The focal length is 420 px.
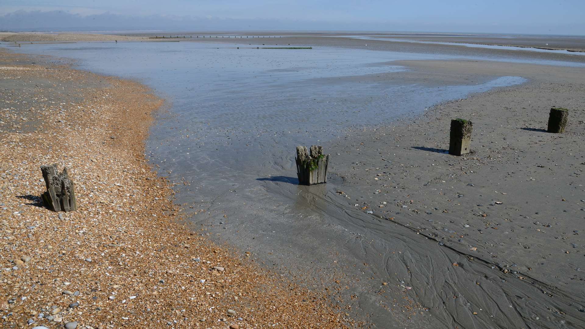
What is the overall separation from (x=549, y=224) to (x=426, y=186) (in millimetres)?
2538

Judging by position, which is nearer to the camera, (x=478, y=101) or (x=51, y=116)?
(x=51, y=116)

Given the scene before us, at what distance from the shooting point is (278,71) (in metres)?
31.0

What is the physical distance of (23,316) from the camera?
14.7 ft

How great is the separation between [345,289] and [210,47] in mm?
64607

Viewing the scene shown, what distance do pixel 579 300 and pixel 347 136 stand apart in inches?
341

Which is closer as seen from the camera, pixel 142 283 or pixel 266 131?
pixel 142 283

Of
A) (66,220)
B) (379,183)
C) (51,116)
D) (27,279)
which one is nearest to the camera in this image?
(27,279)

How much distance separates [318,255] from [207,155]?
19.5ft

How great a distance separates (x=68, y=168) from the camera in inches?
360

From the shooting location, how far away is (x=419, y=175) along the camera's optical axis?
10070 mm

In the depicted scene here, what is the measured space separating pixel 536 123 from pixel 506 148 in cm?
379

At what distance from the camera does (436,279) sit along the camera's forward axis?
246 inches

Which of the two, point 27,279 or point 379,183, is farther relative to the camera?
point 379,183

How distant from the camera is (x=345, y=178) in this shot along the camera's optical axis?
33.0 ft

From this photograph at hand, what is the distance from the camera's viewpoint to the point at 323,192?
30.7 feet

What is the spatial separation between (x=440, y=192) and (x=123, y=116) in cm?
1192

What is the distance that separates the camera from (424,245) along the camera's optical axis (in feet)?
23.4

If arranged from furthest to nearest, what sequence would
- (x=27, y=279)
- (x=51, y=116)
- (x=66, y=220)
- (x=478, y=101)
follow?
(x=478, y=101) > (x=51, y=116) > (x=66, y=220) > (x=27, y=279)

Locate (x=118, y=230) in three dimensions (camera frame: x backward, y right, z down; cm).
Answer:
(-698, -288, 109)

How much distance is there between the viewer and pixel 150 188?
9352mm

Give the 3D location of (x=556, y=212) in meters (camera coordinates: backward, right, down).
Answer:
(-8.04, 5.05, 0.92)

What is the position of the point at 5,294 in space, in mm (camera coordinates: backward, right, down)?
(-4766, -3263, 1478)
